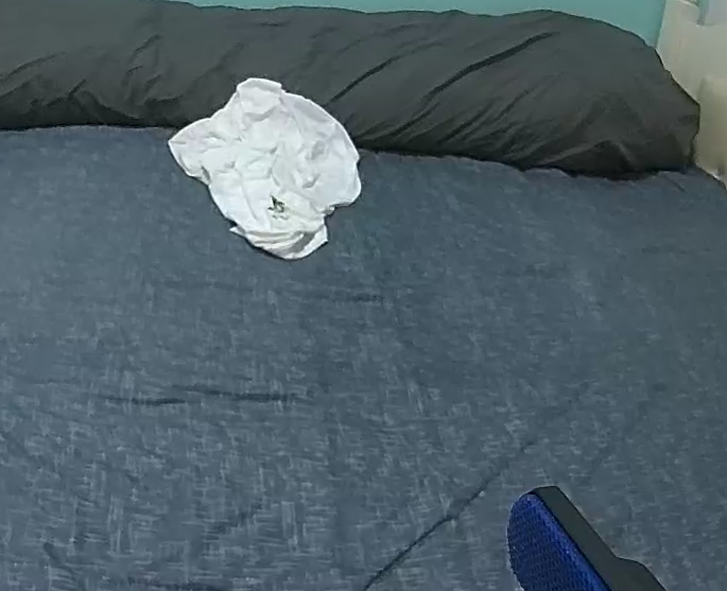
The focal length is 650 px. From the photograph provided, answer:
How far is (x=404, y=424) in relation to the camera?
1.995ft

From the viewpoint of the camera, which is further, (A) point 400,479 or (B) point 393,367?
(B) point 393,367

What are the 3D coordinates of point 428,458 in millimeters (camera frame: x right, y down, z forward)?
(61, 147, 578)

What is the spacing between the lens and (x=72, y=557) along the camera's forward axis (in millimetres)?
411

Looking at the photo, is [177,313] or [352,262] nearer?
[177,313]

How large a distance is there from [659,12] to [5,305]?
58.51 inches

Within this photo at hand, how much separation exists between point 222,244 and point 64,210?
0.216 m

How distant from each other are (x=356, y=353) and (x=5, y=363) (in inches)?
13.83

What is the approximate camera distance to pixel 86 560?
0.413 metres

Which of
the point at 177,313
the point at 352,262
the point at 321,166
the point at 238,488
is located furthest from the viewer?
the point at 321,166

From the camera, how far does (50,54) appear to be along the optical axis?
0.895 meters

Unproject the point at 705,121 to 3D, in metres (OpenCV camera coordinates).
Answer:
(0.757, -0.363, 1.245)

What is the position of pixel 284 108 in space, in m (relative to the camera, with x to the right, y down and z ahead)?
(-0.119, -0.296, 1.000)

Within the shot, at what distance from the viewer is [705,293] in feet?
3.006

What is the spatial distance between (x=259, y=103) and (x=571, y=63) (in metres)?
0.601

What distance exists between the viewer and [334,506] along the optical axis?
51.3 centimetres

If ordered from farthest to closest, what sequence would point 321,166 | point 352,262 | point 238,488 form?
point 321,166 > point 352,262 > point 238,488

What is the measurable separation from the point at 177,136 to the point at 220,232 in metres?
0.262

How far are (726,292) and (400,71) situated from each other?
25.84 inches

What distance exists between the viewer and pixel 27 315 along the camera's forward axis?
1.981 feet

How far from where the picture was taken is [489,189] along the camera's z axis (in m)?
1.072

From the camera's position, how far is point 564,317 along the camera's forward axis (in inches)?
31.81
